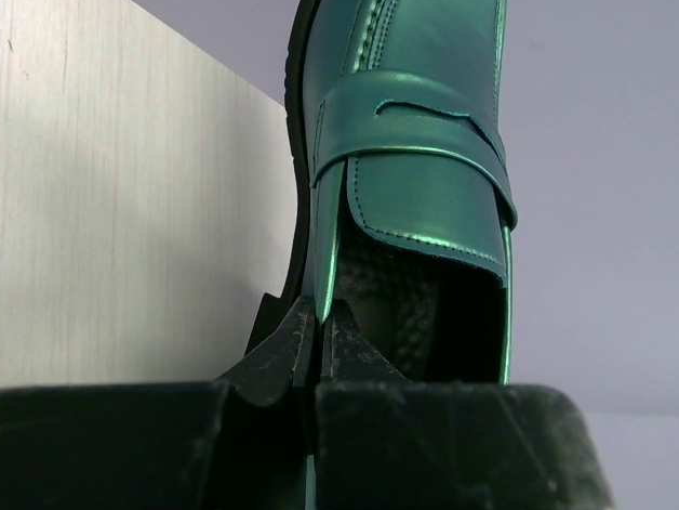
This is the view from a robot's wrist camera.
[request] Point 447,90 — depth?
[reply] 129 mm
[request] Depth to point 244,256, please.
[reply] 221 mm
[request] Which one is farther, camera-wise: point 217,166 or point 633,15?
[reply] point 633,15
[request] Is point 655,96 further back in the scene than point 202,300? Reply YES or NO.
[reply] YES
[request] Estimate the distance that separates point 244,256 and point 278,256.
[reply] 29 mm
[request] Need depth of point 278,256 from the camera.
[reply] 247 mm
[request] Compute the norm of the vector from point 217,166 to point 447,90.
[reply] 126 mm
